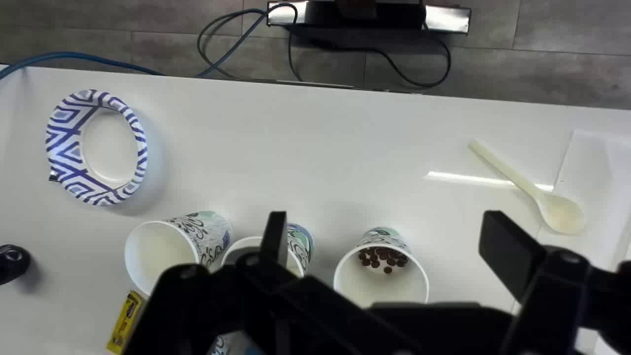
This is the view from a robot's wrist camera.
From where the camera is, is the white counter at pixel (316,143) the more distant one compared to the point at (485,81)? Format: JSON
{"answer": false}
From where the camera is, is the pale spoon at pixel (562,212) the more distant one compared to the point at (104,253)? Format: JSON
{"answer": false}
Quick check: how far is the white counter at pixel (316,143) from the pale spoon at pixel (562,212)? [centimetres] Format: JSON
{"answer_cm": 28}
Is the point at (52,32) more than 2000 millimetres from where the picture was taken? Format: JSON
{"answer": false}
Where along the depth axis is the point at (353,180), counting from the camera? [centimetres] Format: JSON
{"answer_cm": 44}
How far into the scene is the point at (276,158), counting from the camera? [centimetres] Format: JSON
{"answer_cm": 46}
